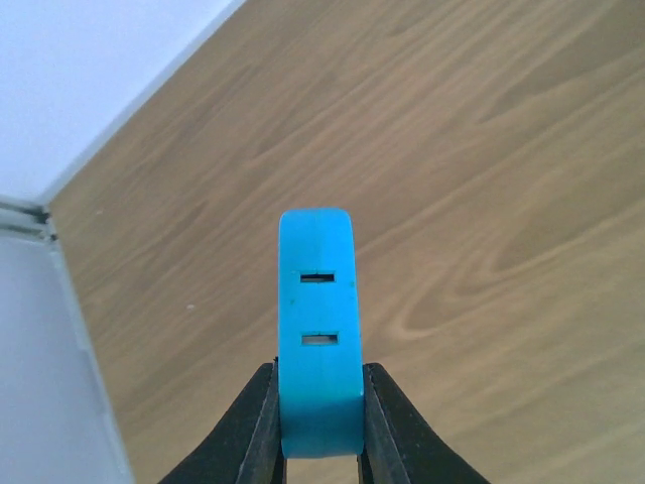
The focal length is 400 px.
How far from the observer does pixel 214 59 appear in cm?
33.1

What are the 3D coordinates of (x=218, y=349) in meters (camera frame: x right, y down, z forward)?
(-0.073, 0.073, 0.279)

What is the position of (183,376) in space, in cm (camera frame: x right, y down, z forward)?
(-10.0, 9.5, 28.7)

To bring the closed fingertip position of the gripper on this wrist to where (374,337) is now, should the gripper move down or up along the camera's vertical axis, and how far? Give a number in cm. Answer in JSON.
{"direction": "down", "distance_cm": 2.0}

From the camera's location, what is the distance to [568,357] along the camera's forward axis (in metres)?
0.194

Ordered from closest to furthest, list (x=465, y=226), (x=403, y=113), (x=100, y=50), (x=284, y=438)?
(x=284, y=438)
(x=465, y=226)
(x=403, y=113)
(x=100, y=50)

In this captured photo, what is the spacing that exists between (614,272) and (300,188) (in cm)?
18.6

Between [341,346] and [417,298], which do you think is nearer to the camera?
[341,346]

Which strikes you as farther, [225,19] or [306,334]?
[225,19]

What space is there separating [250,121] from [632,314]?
0.267 metres

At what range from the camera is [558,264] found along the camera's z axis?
203 millimetres

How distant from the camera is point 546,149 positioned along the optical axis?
0.705 feet

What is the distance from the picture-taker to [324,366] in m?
0.076

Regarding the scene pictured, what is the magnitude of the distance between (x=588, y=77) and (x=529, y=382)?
0.546 ft

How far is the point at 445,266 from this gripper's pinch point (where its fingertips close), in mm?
151

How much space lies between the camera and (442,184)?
23.5 centimetres

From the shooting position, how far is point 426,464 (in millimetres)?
57

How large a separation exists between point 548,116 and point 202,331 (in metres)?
0.261

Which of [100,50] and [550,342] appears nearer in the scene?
[550,342]

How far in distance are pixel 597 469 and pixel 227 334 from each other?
221 millimetres

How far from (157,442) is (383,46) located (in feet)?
1.060

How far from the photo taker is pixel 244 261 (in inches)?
11.13

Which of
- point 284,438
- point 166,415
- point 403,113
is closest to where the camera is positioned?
point 284,438

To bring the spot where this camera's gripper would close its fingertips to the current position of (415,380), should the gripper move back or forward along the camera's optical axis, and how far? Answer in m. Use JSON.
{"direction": "forward", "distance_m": 0.127}

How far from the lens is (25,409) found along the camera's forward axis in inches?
12.35

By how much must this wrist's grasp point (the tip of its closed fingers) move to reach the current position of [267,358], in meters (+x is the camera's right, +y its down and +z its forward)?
(-0.036, 0.040, 0.167)

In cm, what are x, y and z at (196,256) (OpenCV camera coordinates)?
(-9.5, 0.8, 30.2)
